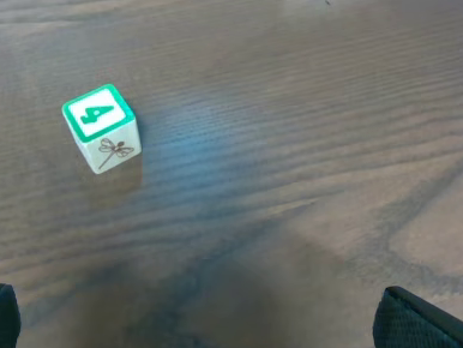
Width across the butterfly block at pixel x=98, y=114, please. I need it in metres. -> Around 0.031 metres.
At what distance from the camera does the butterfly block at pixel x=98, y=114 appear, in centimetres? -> Around 19.8 centimetres.
